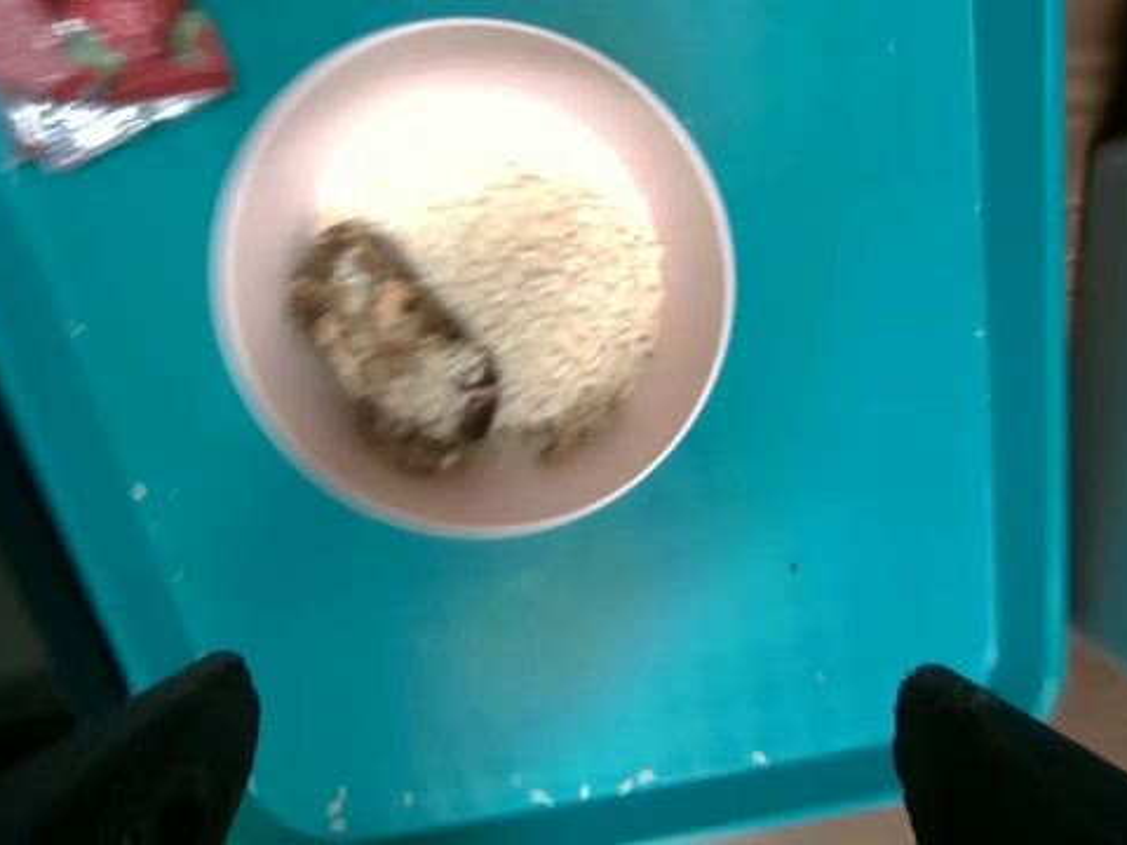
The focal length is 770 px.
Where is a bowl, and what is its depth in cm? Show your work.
Position in the image: (449, 57)
Opposite edges: (212, 278), (733, 278)
Size in the image = 733 - 212 = 521 px
Actual size ≈ 12.1 cm
Distance = focal length × actual size / size in the image = 770 × 12.1 / 521 = 17.9 cm
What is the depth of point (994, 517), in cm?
25.3
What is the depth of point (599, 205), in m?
0.20
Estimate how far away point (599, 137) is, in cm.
19.4
